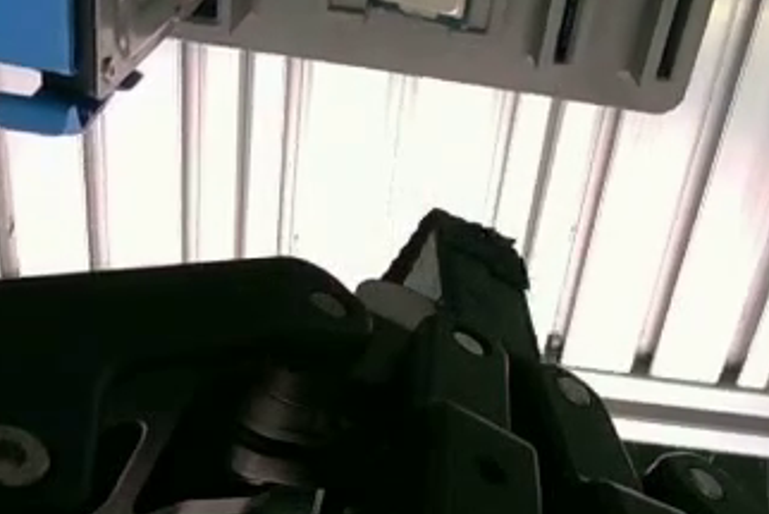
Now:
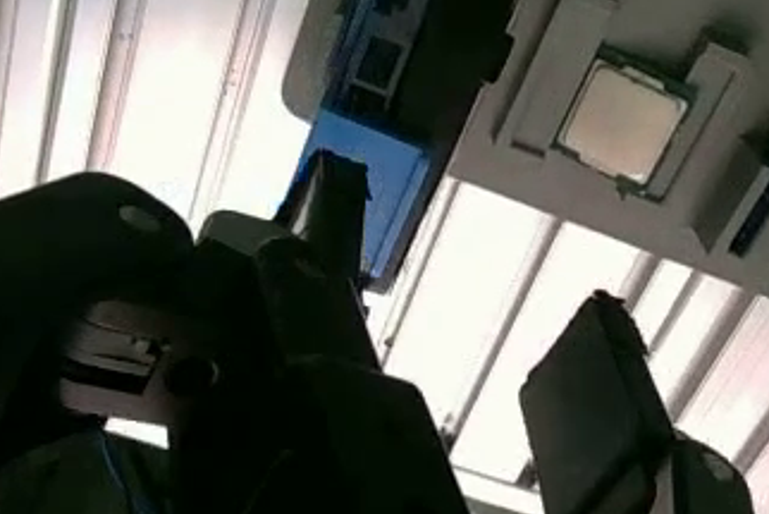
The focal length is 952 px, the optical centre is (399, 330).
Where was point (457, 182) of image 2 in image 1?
[300, 61]
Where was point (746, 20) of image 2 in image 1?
out of view
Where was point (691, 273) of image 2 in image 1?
[551, 102]
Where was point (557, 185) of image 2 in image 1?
[389, 40]
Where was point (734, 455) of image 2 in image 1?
[654, 281]
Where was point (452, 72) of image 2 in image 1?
out of view
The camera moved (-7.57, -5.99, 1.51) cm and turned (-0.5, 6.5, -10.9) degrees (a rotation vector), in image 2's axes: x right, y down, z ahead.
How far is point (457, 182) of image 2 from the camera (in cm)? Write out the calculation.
In image 1: (300, 61)
Lens distortion: small
Without the rotation = (300, 61) rotated by (0.5, -6.5, 10.9) degrees = (244, 23)
Disparity in x = 244 - 457 = -213 px
Pixels from centre = 244 - 399 = -155 px
Depth = (focal length × move right - pixels from centre × move ahead) / disparity = (952 × (-7.57) - (-155) × 1.51) / (-213) = (-7206.64 - (-234.05)) / (-213) = -6972.59 / (-213) = 32.7 cm
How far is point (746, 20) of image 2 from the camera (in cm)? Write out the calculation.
In image 1: out of view, so can't triangulate
Estimated depth ≈ 29.4 cm
